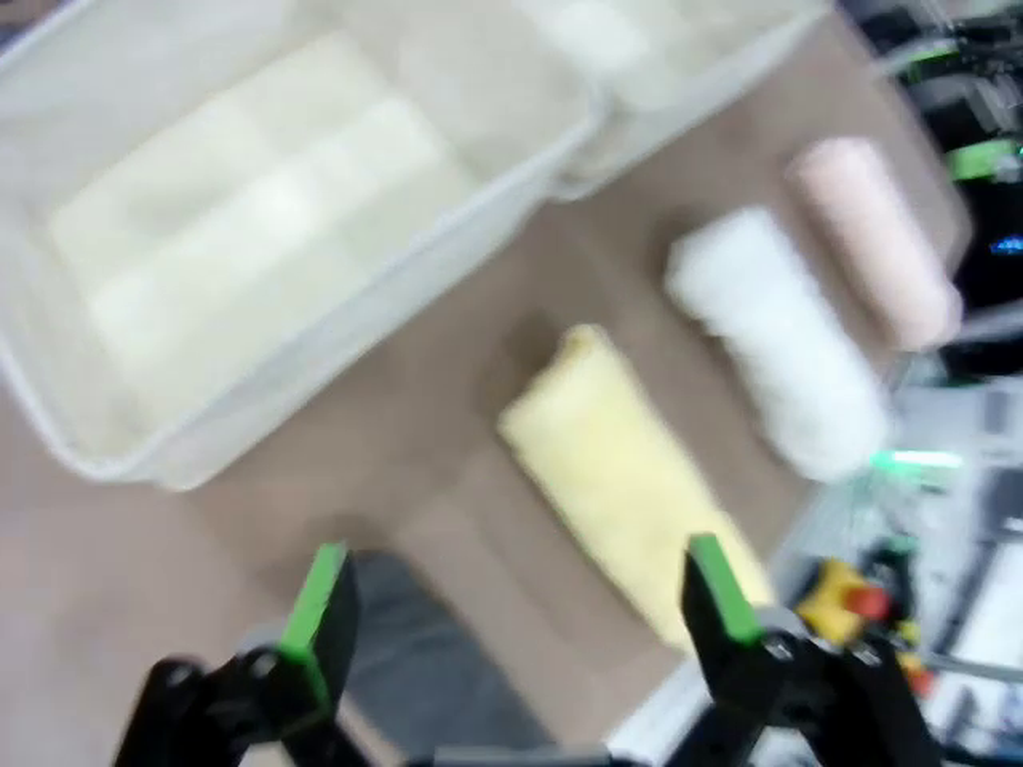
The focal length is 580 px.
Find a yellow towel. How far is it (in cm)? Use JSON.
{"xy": [624, 480], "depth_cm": 31.2}
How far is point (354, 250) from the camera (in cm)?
34.4
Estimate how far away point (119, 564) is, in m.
0.28
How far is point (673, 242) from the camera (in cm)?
42.7
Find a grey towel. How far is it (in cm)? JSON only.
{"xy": [432, 655], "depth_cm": 26.5}
